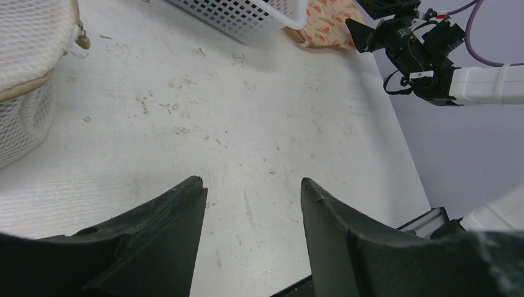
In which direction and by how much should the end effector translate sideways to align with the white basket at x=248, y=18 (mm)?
Left 17 millimeters
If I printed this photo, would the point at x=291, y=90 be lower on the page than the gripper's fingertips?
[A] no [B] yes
A
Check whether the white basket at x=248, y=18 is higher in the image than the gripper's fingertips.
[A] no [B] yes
B
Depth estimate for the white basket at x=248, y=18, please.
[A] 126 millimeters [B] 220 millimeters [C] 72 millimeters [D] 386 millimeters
D
